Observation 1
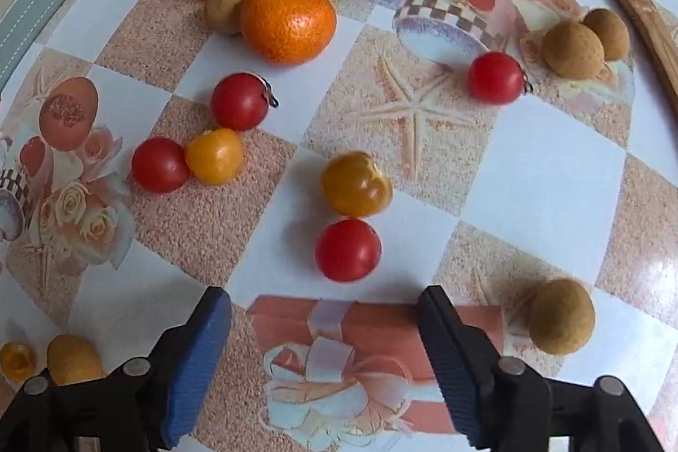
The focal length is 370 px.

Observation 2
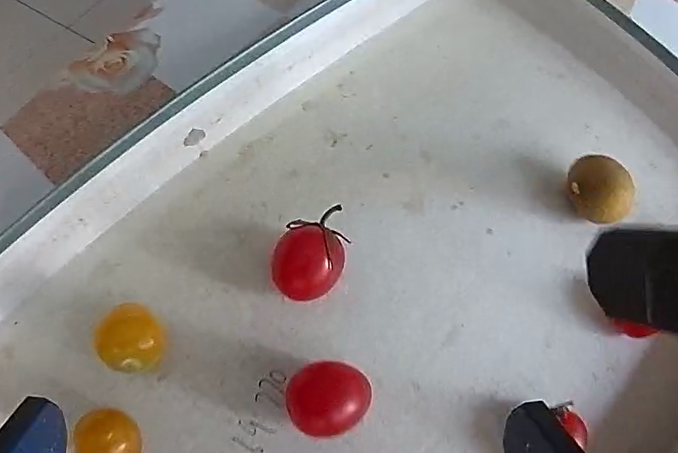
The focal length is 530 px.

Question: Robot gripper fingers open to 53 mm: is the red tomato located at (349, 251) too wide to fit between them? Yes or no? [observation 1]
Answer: no

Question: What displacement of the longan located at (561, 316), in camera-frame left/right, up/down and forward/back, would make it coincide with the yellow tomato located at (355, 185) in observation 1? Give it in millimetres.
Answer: left 67 / up 42 / forward 18

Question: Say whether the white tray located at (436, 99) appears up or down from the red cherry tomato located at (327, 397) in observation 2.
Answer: up

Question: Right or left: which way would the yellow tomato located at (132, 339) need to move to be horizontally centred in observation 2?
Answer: right

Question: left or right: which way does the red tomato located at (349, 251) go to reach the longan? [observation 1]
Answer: right

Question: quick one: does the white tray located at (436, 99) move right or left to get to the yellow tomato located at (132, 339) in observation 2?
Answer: left

